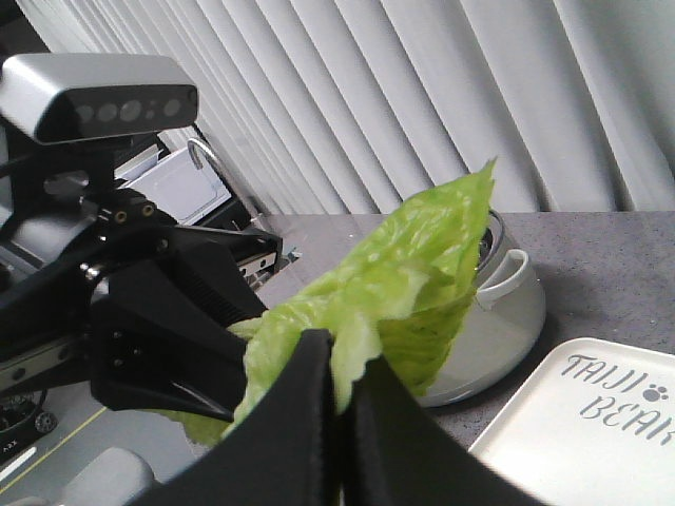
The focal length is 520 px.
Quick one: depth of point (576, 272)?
Approx. 0.668 meters
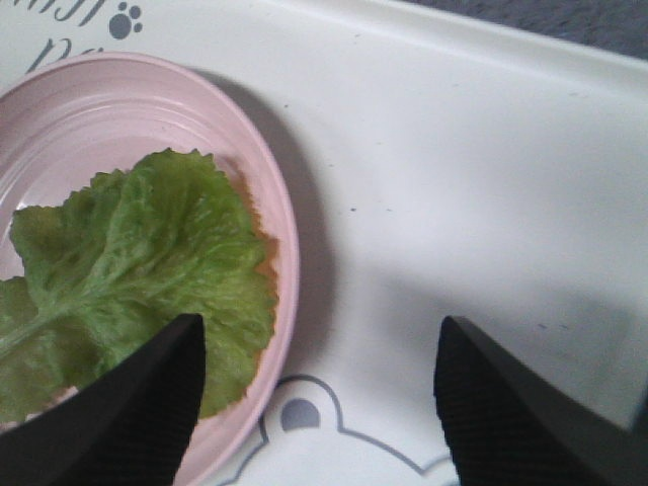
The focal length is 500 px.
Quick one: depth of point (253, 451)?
Approx. 0.210 meters
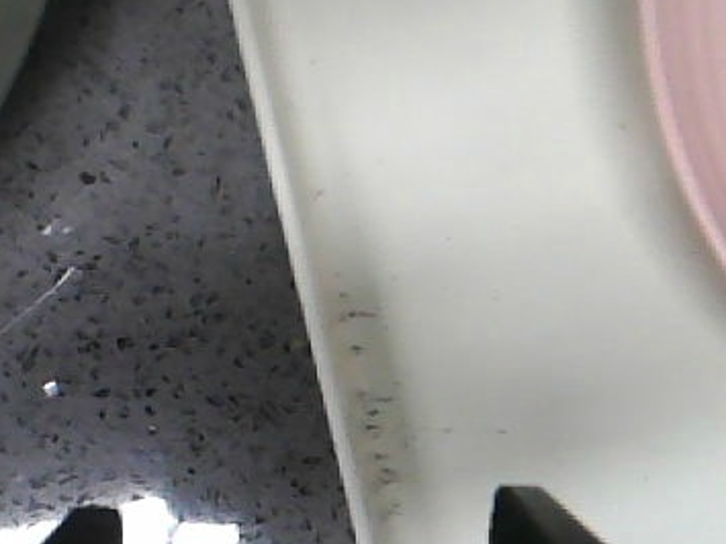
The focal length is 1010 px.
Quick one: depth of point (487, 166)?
Approx. 0.204 meters
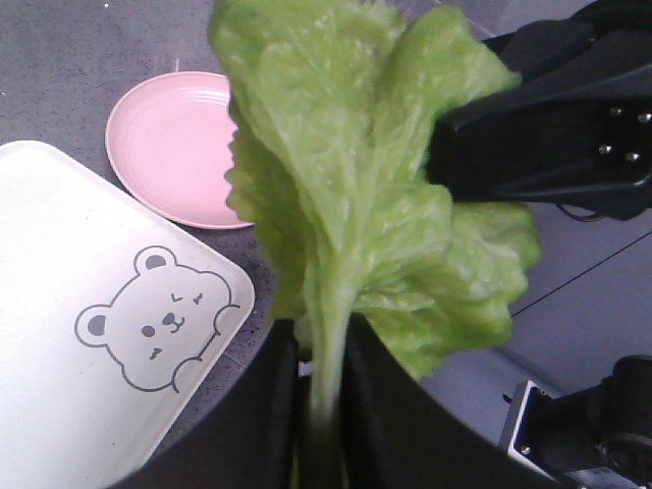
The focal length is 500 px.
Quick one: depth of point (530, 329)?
Approx. 1.294 meters
